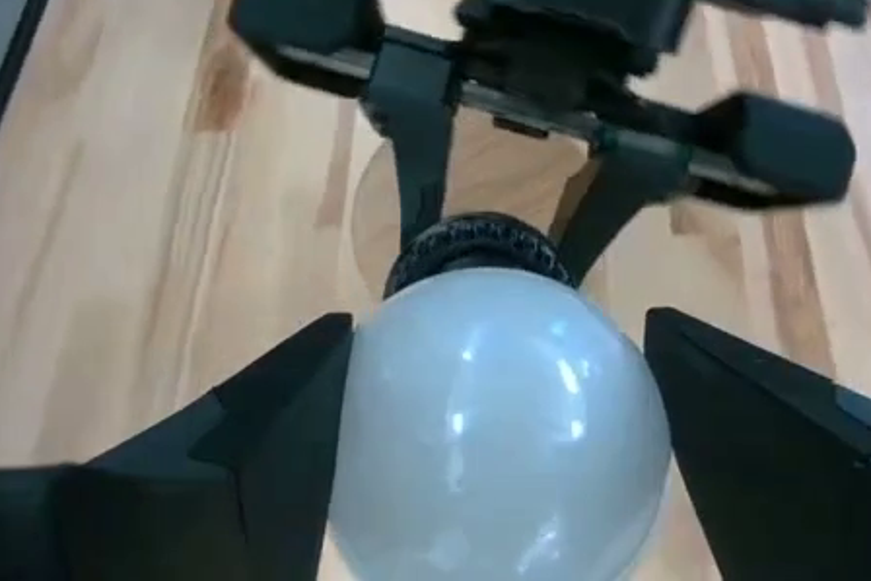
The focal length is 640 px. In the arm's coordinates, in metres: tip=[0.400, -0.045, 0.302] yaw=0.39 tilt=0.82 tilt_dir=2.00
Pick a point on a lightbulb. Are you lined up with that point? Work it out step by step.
Lightbulb: at (492, 416)
Going straight down, the gripper lands at: (521, 336)
Error right in the image ≈ -0.005 m
Error up in the image ≈ -0.015 m
Image right, in the arm's axes = (cos(yaw), sin(yaw)) = (cos(0.39), sin(0.39)) = (0.925, 0.380)
Image up, in the arm's axes = (-sin(yaw), cos(yaw)) = (-0.380, 0.925)
Move = error right × image right + error up × image up = -0.005 × (0.925, 0.380) + (-0.015) × (-0.380, 0.925) = (0.001, -0.016) m
Target = tip + move = (0.400, -0.045) + (0.001, -0.016) = (0.401, -0.061) m
Length of the move = √(0.001² + (-0.016)²) = 0.016 m
Lined up (within 0.02 m)? 0.016 < 0.02, so yes
